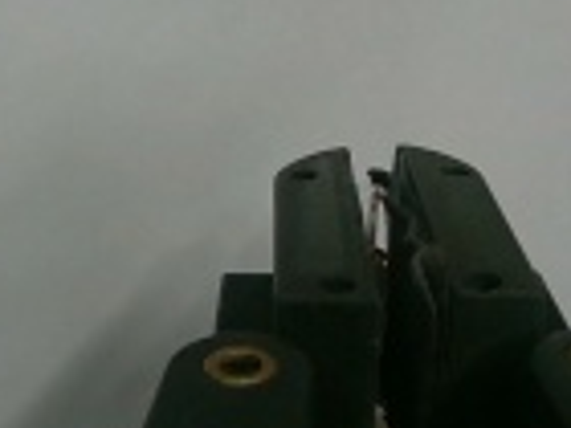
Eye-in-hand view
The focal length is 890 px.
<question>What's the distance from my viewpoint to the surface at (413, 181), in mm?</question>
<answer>97</answer>
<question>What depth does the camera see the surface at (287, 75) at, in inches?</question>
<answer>6.4</answer>
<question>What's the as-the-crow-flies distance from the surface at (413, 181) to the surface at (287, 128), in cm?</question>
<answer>6.2</answer>
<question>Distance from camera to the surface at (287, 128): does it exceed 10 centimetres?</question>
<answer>Yes</answer>
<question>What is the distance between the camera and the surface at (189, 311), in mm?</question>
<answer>139</answer>
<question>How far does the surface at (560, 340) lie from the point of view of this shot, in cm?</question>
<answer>7.5</answer>
